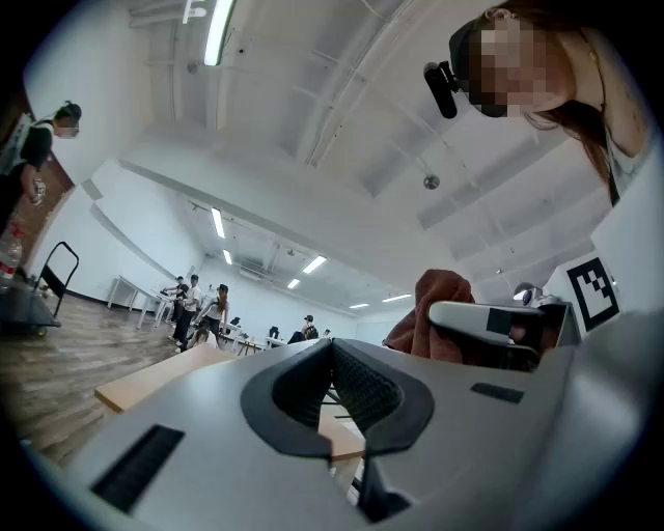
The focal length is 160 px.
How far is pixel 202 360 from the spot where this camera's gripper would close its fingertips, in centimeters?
110.9

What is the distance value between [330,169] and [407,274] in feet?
7.037

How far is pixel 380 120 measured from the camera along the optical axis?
156.7 centimetres

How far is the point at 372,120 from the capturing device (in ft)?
5.203

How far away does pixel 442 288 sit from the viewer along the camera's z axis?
0.141 meters

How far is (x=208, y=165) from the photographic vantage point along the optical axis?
1548 millimetres

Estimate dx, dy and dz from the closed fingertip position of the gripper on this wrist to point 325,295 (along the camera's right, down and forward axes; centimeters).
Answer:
(-22.9, 133.4, 676.1)

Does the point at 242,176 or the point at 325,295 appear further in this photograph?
the point at 325,295

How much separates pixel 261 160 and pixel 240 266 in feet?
16.077

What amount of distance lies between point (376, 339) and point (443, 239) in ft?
14.774

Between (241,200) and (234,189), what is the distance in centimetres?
19.7

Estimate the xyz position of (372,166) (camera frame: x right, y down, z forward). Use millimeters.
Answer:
(664, -1516, 2181)

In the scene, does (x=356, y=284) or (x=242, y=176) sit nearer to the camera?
(x=242, y=176)

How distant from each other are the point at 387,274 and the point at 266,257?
14.940 feet

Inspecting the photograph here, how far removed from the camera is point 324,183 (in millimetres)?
2270

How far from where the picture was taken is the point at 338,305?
7.379 metres

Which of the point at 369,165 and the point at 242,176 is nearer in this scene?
the point at 242,176

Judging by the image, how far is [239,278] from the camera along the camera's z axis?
576.4cm

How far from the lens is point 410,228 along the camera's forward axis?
2.900m

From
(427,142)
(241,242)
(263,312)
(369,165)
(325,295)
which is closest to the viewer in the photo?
(427,142)

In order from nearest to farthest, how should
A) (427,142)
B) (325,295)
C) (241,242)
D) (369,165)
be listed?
(427,142) → (369,165) → (241,242) → (325,295)

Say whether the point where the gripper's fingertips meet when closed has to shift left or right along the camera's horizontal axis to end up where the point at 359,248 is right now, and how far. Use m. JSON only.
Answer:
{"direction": "right", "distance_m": 0.394}

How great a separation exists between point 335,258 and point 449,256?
3.205 meters

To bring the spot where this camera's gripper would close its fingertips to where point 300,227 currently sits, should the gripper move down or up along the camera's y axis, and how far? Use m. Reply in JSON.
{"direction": "up", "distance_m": 0.486}

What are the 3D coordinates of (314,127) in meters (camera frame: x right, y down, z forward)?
(-0.214, -1.912, 1.789)

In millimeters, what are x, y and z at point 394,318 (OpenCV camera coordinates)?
(2461, 2113, 5593)

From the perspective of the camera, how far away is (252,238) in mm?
4510
